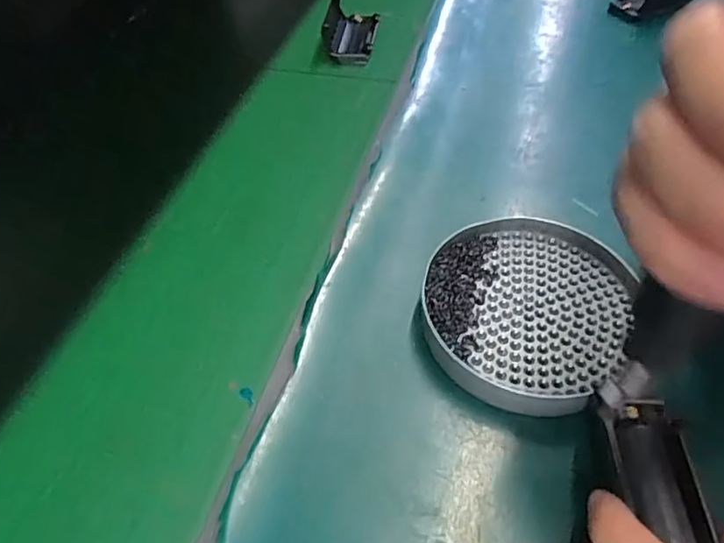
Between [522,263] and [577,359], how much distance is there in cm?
6.5

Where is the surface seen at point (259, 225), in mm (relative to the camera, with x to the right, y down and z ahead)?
(-68, -30, 366)

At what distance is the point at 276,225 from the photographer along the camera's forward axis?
1.207 ft

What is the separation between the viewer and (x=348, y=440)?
268mm

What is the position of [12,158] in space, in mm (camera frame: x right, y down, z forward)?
(-448, -146, 707)

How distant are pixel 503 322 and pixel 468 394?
0.140ft

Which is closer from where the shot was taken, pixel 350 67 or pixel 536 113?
pixel 536 113

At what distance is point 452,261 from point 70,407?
223mm

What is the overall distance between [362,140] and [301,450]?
23.4 centimetres

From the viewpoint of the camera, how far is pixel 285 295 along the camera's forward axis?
0.332m

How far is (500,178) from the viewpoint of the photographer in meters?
0.380

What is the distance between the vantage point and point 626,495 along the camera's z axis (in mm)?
244

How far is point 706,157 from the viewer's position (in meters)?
0.143

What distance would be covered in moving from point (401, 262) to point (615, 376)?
0.130 meters

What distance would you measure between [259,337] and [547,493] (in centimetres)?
16.5

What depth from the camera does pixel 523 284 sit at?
30.8cm

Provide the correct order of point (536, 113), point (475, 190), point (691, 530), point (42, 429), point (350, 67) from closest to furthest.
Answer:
point (691, 530), point (42, 429), point (475, 190), point (536, 113), point (350, 67)

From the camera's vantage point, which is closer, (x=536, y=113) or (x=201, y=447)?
(x=201, y=447)

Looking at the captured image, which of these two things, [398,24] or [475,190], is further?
[398,24]

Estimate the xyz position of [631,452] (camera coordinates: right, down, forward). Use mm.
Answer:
(122, 82, 253)

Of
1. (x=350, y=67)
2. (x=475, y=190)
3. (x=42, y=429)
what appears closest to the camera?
(x=42, y=429)

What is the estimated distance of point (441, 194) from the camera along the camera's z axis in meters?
0.369

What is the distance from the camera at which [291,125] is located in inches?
17.10
